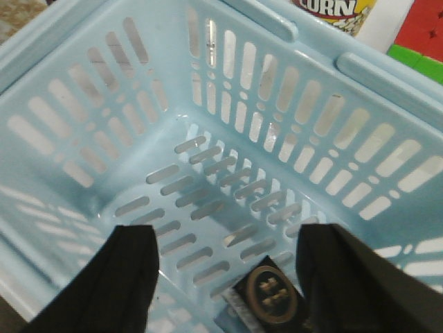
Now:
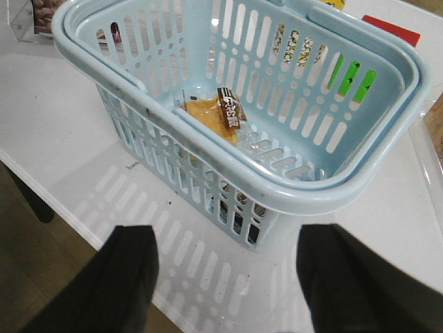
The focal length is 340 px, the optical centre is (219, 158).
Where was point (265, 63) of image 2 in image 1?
[271, 108]
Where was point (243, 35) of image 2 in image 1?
[236, 70]
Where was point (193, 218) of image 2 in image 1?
[188, 319]
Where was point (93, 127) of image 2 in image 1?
hidden
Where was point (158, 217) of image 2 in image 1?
hidden
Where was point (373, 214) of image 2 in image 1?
hidden
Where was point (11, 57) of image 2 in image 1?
out of view
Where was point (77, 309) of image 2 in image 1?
on the gripper
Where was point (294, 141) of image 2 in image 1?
[315, 194]
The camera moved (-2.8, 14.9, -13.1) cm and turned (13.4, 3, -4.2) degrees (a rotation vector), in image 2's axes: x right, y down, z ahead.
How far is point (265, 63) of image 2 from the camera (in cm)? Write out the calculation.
In image 1: (271, 108)
Lens distortion: small
With the camera's turn undone = (271, 108) rotated by (-13.4, -3, 4.2) degrees = (253, 191)
Shift in y = 191 - 63 = 128 px
Pixels from centre = 191 - 158 = 33 px
Depth = (focal length * move down - pixels from centre * move ahead) / shift = (340 * 14.9 - 33 * (-13.1)) / 128 = (5066 - (-432.3)) / 128 = 5498.3 / 128 = 43.0 cm
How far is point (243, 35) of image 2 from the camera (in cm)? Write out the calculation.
In image 1: (236, 70)
Lens distortion: small
With the camera's turn undone = (236, 70) rotated by (-13.4, -3, 4.2) degrees = (221, 152)
Shift in y = 152 - 35 = 117 px
Pixels from centre = 152 - 158 = -6 px
Depth = (focal length * move down - pixels from centre * move ahead) / shift = (340 * 14.9 - (-6) * (-13.1)) / 117 = (5066 - 78.6) / 117 = 4987.4 / 117 = 42.6 cm
